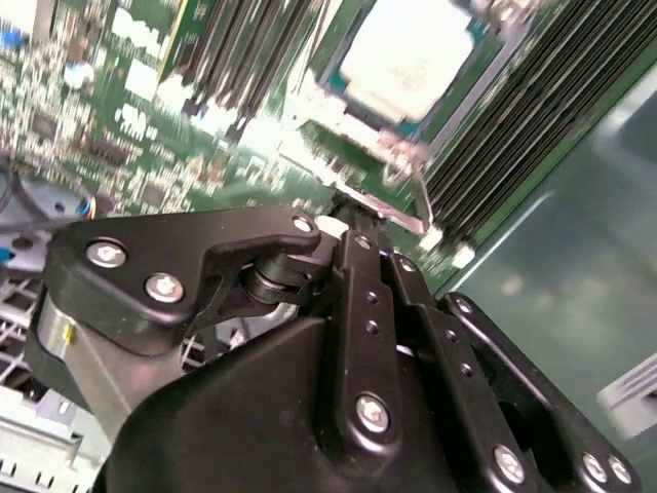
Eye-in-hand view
Could you estimate how far the spot at <138, 62> is from the camera? 18.0 cm
So is the spot at <421, 366> further from the camera than 18 cm, would you say? Return a boolean. false
Depth to the spot at <650, 363>, please. 11.9 cm
What's the camera's distance to the spot at <586, 294>? 15.0 cm
What depth does the camera see the spot at <104, 317> at? 6.9 cm
Compared with the spot at <528, 375>, is the spot at <443, 236> farther from the camera? Return a boolean. true
How far apart are the spot at <650, 363> and the spot at <528, 375> in real space, point to point? 4.6 cm
